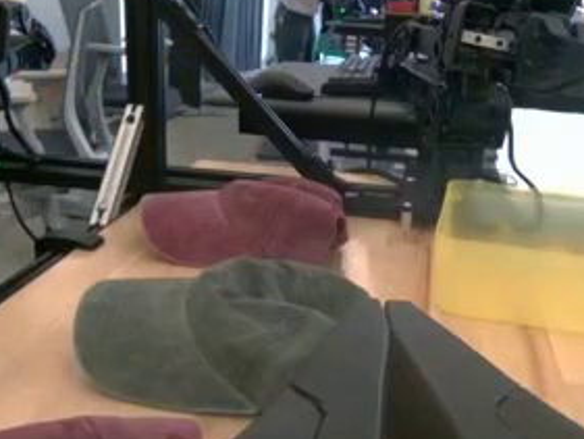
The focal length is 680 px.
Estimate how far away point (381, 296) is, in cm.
57.0
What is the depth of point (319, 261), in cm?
63.7
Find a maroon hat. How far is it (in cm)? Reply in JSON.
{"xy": [275, 219], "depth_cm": 63.5}
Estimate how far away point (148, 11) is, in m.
0.744
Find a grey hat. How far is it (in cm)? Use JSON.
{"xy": [192, 346], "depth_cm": 41.8}
